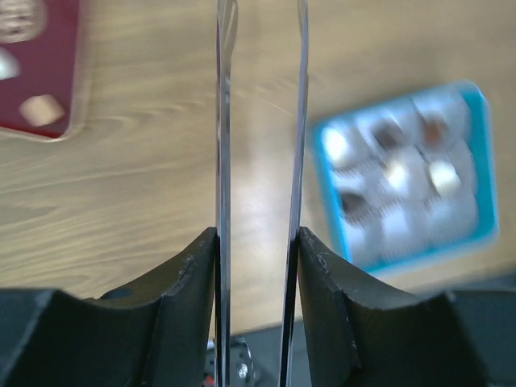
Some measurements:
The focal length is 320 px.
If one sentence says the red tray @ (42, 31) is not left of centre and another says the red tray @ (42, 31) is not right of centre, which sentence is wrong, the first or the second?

the first

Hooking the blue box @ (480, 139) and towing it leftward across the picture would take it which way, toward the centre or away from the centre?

toward the centre

